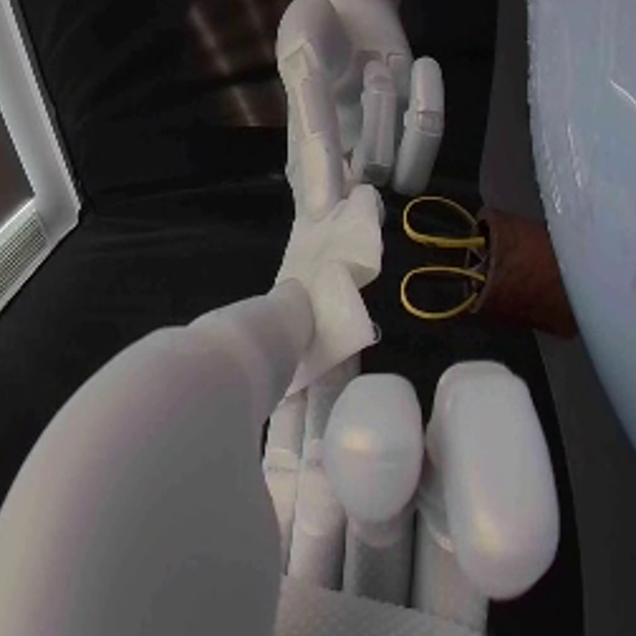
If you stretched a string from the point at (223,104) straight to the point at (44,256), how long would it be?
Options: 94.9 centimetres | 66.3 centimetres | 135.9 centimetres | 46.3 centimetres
94.9 centimetres
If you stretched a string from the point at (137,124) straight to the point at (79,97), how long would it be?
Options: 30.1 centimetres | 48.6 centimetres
30.1 centimetres
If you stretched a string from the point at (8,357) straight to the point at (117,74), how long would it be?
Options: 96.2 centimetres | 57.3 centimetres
96.2 centimetres
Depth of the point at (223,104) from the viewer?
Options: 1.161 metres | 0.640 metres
1.161 metres
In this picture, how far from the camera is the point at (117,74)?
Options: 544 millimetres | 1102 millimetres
1102 millimetres
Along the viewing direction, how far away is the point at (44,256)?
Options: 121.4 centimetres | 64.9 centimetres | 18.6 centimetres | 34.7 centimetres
121.4 centimetres
